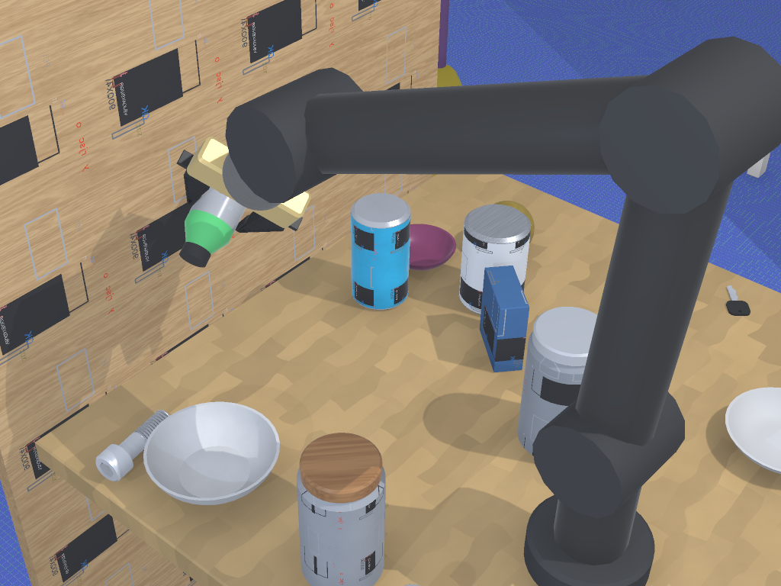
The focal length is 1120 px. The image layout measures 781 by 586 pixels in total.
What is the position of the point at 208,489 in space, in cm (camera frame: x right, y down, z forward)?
(-17.3, 18.6, 106.0)

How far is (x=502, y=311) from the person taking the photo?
3.768 feet

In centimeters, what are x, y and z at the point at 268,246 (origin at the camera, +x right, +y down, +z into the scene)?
(-15.1, -5.8, 137.8)

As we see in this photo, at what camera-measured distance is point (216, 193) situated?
3.816ft

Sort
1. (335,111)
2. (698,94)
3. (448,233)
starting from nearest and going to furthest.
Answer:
(698,94) < (335,111) < (448,233)

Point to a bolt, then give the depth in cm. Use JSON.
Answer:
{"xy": [127, 450], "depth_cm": 107.2}

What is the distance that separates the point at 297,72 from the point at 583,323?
0.470 m

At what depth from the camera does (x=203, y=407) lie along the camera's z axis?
1.105 m

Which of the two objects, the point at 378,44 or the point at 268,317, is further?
the point at 378,44

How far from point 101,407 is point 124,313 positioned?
0.392 feet

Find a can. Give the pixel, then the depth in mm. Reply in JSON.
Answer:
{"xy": [492, 248], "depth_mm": 1212}

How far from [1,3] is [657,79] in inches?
22.47

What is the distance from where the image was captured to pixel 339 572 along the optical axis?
37.17 inches

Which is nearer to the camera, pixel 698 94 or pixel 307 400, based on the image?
pixel 698 94

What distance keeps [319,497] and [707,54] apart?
1.476 ft

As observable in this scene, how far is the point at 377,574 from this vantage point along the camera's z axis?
97.4 cm

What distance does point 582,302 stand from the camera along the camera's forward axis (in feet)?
4.261

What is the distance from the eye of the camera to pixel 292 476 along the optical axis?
3.544ft

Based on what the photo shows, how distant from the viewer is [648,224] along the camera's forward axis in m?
0.738
